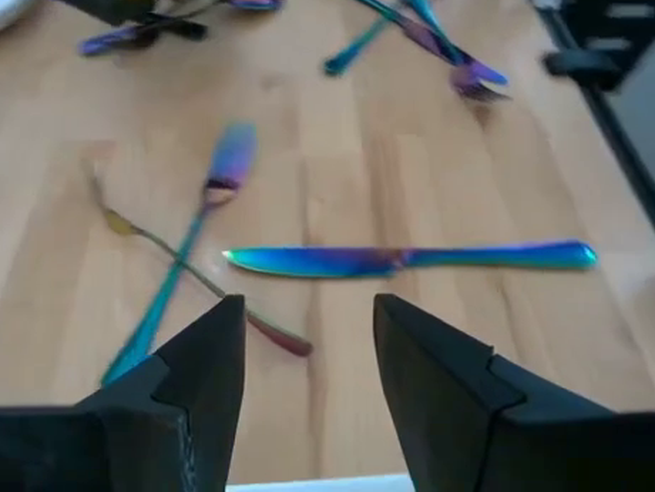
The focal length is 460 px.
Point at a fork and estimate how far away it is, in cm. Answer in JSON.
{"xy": [178, 265], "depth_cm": 28.9}
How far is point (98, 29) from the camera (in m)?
0.433
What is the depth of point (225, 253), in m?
0.292
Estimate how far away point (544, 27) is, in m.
0.426
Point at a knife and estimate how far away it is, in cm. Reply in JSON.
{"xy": [413, 258], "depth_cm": 28.8}
